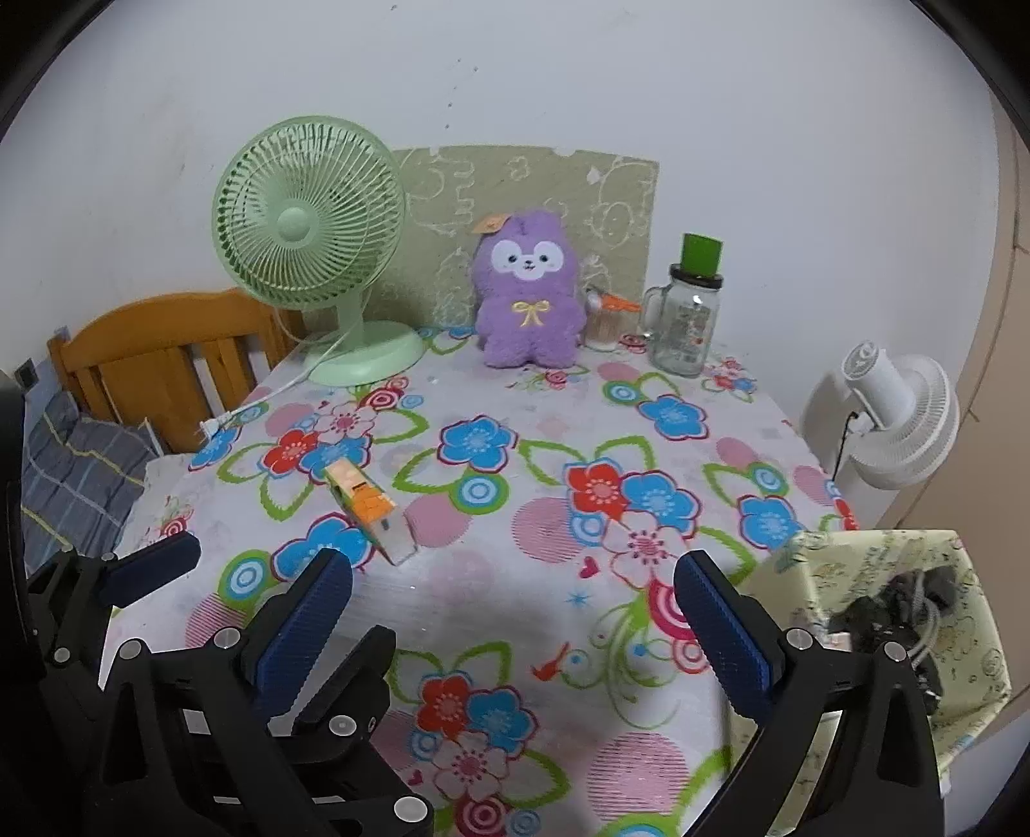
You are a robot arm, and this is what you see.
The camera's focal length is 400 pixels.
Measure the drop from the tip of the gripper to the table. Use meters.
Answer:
~0.126 m
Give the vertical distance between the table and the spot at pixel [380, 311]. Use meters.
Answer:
~0.026 m
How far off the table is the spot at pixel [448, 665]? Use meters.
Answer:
~0.000 m
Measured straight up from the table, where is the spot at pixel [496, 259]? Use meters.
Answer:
~0.126 m
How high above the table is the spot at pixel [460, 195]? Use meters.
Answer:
~0.208 m
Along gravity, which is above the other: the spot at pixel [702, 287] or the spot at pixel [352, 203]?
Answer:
the spot at pixel [352, 203]
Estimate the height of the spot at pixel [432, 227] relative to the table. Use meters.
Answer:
~0.160 m
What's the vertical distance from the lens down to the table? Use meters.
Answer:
~0.235 m
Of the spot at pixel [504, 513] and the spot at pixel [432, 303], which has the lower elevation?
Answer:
the spot at pixel [504, 513]
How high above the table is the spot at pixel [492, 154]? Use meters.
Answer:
~0.269 m
